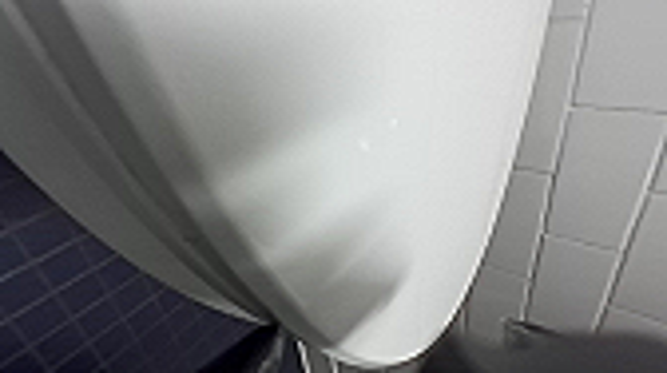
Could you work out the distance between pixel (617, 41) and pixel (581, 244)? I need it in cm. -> Close to 22.0 cm.
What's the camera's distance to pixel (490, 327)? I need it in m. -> 0.548 m or so.
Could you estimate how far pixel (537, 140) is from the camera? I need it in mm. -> Around 388 mm.
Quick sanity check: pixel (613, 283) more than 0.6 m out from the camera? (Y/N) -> N
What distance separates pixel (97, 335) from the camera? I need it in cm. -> Around 52.0 cm.
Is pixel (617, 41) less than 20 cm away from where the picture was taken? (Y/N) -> N
